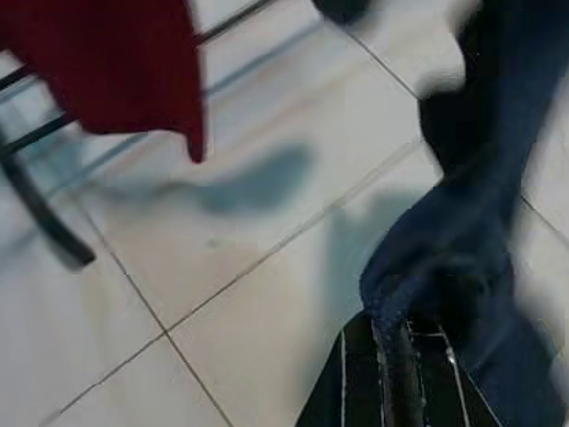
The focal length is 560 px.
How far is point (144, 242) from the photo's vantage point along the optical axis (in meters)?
0.895

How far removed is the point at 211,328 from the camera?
82.8 cm

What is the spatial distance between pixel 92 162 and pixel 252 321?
0.388m

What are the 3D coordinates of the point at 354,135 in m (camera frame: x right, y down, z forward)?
(0.117, -0.129, 0.912)

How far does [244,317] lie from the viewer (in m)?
0.828

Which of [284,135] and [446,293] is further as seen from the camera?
[284,135]

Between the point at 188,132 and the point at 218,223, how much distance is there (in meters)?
0.257

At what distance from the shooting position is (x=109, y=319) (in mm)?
855

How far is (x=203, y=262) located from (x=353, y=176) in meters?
0.270

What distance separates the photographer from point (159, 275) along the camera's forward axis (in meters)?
0.872

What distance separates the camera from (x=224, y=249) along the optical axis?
2.860 feet

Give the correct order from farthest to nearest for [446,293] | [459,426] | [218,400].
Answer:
[218,400], [446,293], [459,426]

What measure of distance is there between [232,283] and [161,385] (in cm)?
17.7

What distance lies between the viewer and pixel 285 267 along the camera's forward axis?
2.776ft

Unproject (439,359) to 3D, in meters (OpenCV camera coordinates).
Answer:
(0.024, 0.023, 0.083)

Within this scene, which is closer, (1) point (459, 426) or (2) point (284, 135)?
(1) point (459, 426)

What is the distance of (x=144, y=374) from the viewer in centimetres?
81.5

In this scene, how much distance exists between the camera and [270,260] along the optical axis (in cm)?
85.4

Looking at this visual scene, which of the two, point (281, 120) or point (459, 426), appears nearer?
point (459, 426)

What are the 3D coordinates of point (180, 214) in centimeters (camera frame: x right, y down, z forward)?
(-16.2, 0.3, 90.5)

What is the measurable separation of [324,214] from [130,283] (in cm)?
31.4

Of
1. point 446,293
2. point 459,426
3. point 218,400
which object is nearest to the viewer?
point 459,426

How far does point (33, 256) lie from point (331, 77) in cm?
56.0
